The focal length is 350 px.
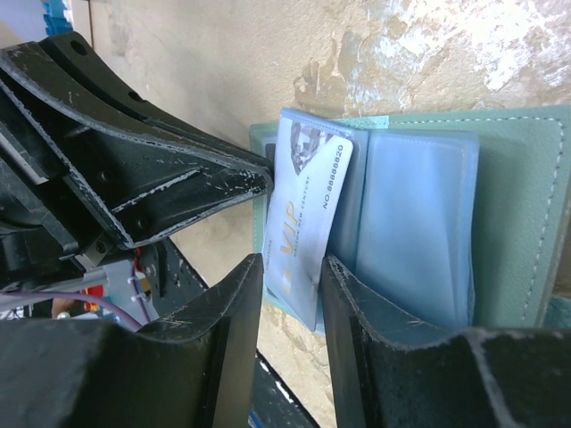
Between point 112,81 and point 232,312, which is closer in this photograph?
point 232,312

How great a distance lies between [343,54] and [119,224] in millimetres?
132

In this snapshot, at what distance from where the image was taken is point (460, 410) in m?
0.032

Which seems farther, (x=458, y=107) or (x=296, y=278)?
(x=296, y=278)

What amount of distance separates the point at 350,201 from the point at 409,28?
0.203 feet

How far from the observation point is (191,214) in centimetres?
18.3

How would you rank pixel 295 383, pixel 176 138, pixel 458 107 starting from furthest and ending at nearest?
pixel 295 383 > pixel 176 138 > pixel 458 107

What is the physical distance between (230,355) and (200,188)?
0.113 metres

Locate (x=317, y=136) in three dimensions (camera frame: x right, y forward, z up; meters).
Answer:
(0.010, 0.147, 0.034)

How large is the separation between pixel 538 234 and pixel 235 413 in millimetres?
94

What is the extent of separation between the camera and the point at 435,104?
113 mm

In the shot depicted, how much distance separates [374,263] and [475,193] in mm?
42

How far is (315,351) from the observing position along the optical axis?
199 mm

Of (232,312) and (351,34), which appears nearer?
(232,312)

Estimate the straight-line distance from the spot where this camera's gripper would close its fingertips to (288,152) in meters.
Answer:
0.051

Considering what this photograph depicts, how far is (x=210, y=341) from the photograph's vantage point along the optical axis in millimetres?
64

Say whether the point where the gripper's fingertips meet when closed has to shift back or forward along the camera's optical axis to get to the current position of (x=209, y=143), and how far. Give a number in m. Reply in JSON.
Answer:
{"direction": "forward", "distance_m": 0.022}

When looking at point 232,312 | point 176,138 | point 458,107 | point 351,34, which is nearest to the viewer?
point 232,312

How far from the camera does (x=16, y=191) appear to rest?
155mm

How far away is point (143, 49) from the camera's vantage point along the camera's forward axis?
1.024 feet

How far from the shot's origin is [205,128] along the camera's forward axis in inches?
9.73

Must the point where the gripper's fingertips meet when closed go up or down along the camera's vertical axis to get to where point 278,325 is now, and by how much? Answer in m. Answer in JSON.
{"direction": "down", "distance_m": 0.050}

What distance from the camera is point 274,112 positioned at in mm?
182

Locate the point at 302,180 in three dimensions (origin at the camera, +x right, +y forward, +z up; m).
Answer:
(0.004, 0.157, 0.017)

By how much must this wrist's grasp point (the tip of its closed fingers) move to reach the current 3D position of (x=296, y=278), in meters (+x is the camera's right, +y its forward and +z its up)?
(0.003, 0.021, -0.011)

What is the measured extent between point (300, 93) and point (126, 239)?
11.4 cm

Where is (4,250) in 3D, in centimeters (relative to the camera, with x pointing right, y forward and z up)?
(-26.8, 32.3, -2.9)
